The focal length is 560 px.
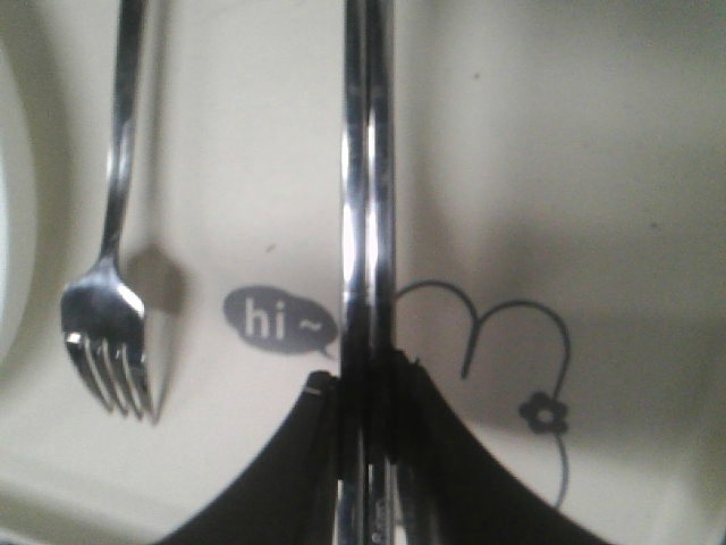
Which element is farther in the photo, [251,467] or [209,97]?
[209,97]

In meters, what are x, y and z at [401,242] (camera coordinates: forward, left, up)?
(0.139, -0.010, 0.004)

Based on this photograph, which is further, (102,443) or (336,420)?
(102,443)

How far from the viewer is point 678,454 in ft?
0.446

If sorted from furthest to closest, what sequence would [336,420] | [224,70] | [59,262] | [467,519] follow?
[59,262] → [224,70] → [336,420] → [467,519]

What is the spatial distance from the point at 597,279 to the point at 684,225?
2.2 cm

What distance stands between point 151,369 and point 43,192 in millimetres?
58

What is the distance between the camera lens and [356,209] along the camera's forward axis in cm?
11.0

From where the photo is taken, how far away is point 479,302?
138 millimetres

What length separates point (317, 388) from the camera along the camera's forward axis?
0.103 metres

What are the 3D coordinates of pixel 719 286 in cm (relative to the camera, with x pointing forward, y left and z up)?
(12.6, -8.1, -0.6)

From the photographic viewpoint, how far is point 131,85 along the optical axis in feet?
0.468

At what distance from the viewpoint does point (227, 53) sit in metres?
0.137

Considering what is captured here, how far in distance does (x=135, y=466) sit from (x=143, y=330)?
53 mm

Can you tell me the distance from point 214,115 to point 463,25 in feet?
0.209

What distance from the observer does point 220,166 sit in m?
0.144

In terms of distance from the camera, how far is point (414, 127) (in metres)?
0.132

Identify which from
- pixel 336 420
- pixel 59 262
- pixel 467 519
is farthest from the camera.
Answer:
pixel 59 262

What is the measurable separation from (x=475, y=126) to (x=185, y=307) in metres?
0.091

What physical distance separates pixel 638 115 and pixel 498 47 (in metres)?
0.034

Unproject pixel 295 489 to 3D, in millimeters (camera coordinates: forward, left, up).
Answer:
(73, 8, -30)

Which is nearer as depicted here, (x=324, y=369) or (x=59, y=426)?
(x=324, y=369)

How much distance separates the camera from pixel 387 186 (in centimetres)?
11.0
